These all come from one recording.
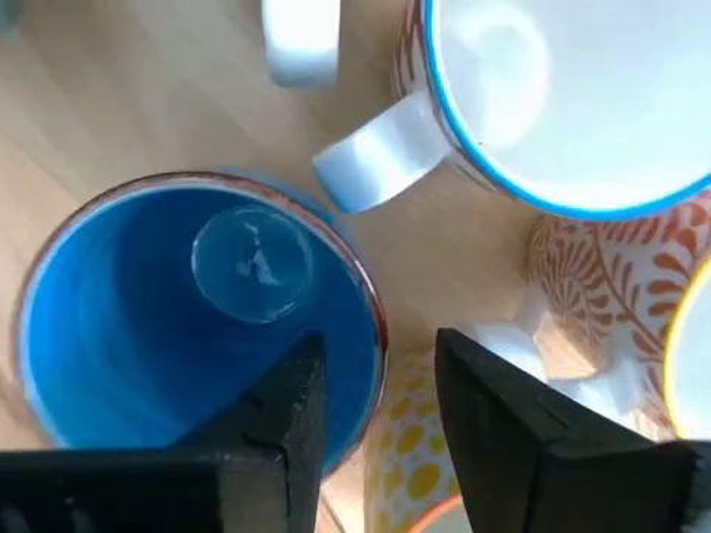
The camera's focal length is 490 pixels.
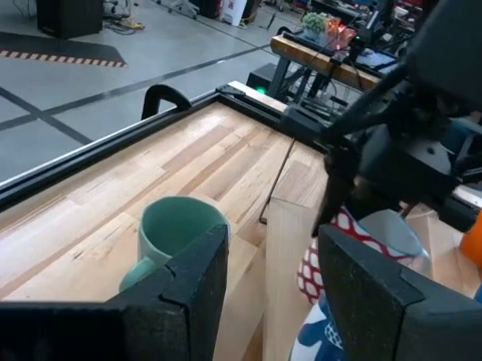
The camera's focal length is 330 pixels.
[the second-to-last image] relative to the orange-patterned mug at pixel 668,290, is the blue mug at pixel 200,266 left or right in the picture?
left
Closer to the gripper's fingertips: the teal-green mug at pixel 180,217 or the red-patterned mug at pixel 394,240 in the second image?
red-patterned mug
